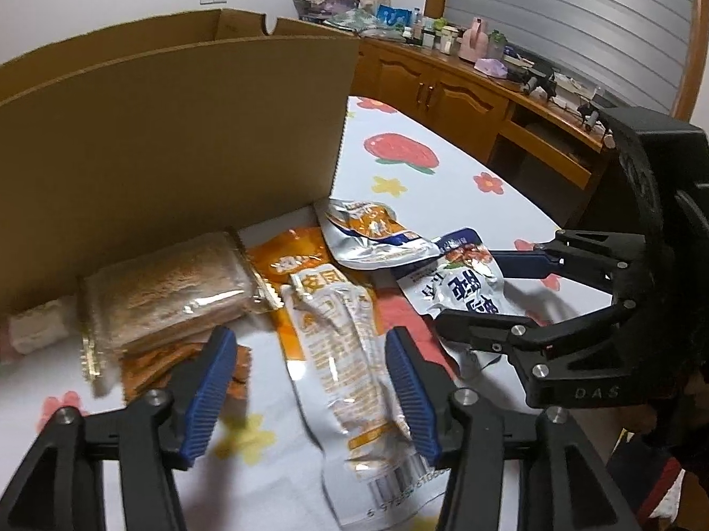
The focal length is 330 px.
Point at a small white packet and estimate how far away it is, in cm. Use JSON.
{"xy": [364, 235], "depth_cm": 19.6}
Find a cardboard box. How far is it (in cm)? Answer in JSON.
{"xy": [119, 142], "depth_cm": 12.1}
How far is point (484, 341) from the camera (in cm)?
13.5
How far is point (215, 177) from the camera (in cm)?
16.9
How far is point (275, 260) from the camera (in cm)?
17.8
